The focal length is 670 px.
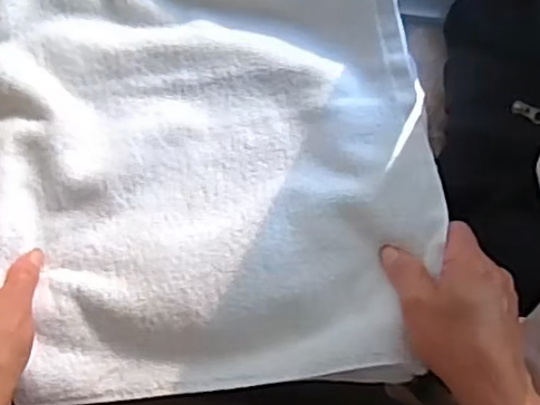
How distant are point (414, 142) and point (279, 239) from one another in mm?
130

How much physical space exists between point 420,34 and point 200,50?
216 millimetres

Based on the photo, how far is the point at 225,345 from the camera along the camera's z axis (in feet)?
1.682

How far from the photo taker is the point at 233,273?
519 millimetres

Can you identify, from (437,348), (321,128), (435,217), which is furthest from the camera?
(321,128)

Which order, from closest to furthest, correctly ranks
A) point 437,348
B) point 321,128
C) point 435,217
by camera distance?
point 437,348 → point 435,217 → point 321,128

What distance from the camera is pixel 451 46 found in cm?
62.8

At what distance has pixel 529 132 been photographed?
0.574 m

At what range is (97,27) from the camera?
589 mm

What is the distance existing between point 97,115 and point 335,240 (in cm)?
22.7

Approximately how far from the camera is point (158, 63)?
1.880 feet

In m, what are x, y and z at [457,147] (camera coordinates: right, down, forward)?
(0.160, -0.048, 0.600)

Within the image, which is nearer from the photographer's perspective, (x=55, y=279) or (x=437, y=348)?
(x=437, y=348)

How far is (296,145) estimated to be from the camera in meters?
0.562

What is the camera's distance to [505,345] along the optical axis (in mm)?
437

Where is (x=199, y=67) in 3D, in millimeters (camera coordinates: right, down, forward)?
(-62, -117, 574)

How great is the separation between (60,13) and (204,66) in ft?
0.484

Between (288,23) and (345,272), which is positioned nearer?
(345,272)

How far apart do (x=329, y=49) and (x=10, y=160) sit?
11.28 inches

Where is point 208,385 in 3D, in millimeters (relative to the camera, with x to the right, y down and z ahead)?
(-49, 140, 518)

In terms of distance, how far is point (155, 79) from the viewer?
57.3 cm

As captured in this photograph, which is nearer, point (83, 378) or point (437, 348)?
point (437, 348)

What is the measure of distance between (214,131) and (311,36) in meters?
0.118
